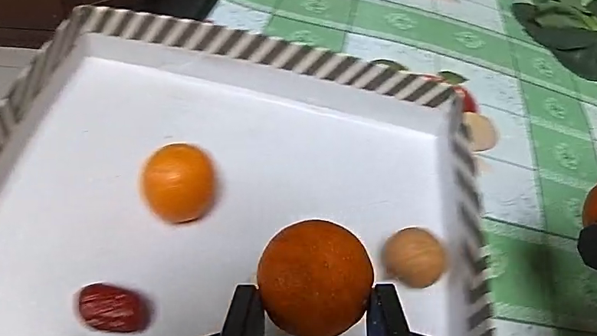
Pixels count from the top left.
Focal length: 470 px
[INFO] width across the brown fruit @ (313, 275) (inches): 1.2
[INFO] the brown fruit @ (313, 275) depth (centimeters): 11.2
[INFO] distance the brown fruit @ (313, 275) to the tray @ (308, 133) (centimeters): 15.2
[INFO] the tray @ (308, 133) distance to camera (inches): 10.1
